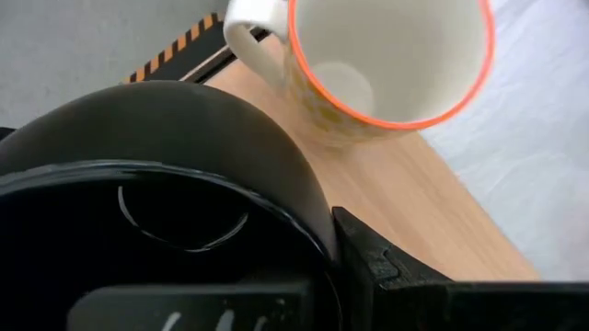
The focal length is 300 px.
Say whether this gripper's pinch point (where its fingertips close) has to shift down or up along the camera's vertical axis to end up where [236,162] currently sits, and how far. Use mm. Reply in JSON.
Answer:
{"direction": "up", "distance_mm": 21}

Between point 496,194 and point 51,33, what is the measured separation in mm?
1433

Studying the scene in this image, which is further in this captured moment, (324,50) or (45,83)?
(45,83)

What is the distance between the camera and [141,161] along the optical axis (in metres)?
0.061

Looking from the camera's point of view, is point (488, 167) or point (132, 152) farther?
point (488, 167)

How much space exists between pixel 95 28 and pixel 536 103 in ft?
4.411

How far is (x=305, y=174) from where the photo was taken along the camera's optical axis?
3.55 inches

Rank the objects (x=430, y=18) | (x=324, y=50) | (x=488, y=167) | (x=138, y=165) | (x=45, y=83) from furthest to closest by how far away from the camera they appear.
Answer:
(x=45, y=83), (x=488, y=167), (x=324, y=50), (x=430, y=18), (x=138, y=165)

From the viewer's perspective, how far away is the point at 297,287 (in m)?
0.035

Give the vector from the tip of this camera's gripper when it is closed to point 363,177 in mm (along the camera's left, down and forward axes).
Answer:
(-40, -12, 115)

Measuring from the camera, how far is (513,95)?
298 mm

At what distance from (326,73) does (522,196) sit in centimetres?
22.9

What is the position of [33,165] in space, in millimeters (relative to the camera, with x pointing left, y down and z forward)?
(53, -1, 60)

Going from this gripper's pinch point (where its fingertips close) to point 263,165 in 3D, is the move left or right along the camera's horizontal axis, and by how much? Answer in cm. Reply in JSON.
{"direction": "left", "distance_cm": 1.9}

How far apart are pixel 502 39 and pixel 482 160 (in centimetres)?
12.9

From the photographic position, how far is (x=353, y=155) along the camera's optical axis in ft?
0.740

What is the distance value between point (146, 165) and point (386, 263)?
0.054 metres

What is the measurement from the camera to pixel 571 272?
0.286 metres

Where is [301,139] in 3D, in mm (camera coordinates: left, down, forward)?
(-3, -22, 222)

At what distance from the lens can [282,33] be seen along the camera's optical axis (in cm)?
14.0

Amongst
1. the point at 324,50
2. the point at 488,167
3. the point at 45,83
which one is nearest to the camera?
the point at 324,50

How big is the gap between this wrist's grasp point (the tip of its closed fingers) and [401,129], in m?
0.056

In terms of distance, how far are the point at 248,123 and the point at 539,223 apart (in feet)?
1.073

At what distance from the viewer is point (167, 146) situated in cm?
6.6

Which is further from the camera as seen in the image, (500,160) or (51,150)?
(500,160)

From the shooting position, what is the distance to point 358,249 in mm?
70

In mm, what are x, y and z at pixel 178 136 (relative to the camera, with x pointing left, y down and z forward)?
(28, -8, 70)
